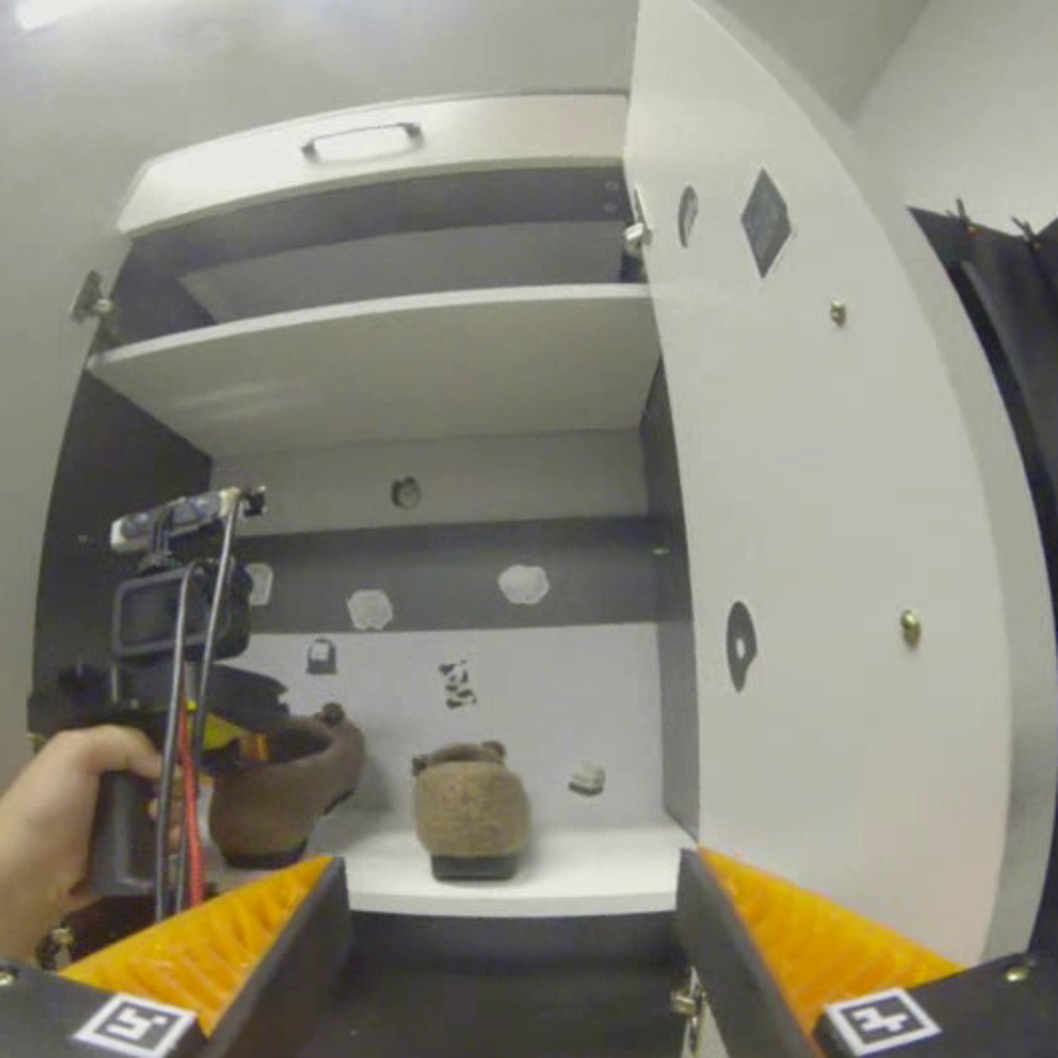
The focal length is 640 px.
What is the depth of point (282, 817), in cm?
40.3
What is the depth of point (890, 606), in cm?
14.6
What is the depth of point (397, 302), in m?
0.438
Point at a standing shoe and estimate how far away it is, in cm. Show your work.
Location: (469, 809)
Endpoints: (413, 812), (532, 812)
Size in pixels = 532 - 413 = 119 px
Actual size ≈ 7.7 cm
Distance = focal length × actual size / size in pixels = 640 × 7.7 / 119 = 41.4 cm
